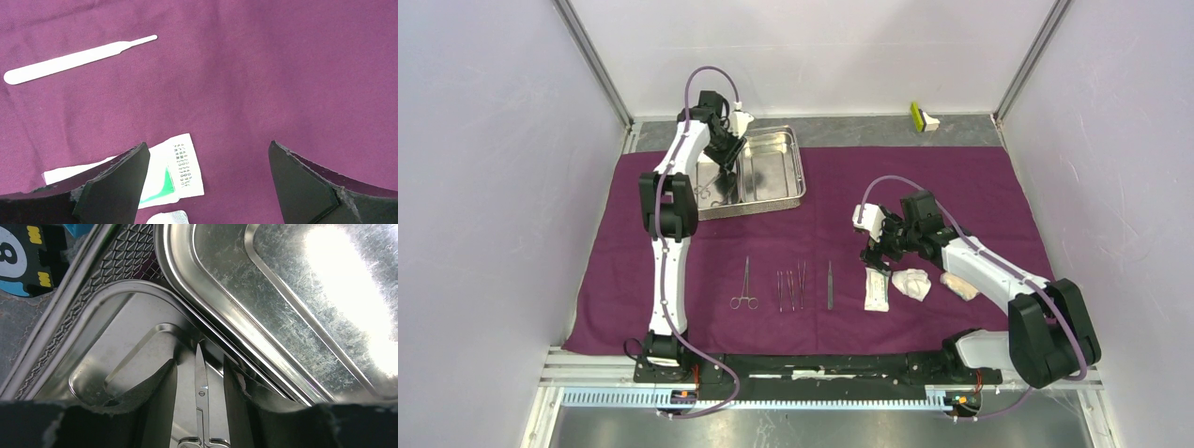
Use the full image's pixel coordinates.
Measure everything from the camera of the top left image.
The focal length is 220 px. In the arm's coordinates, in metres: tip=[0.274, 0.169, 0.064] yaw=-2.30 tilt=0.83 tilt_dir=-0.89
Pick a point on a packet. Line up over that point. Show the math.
Packet: at (184, 173)
Going straight down, the gripper lands at: (199, 137)
Gap right in the image ≈ -0.013 m
Gap up in the image ≈ -0.033 m
Image right, in the arm's axes = (cos(yaw), sin(yaw)) = (cos(-2.30), sin(-2.30)) = (-0.666, -0.746)
Image up, in the arm's axes = (-sin(yaw), cos(yaw)) = (0.746, -0.666)
Move = gap right × image right + gap up × image up = -0.013 × (-0.666, -0.746) + (-0.033) × (0.746, -0.666) = (-0.016, 0.032) m
Target = tip + move = (0.274, 0.169) + (-0.016, 0.032) = (0.258, 0.201) m
Length of the move = √((-0.016)² + 0.032²) = 0.036 m
Lined up already (within 0.02 m)? 0.036 ≥ 0.02, so no
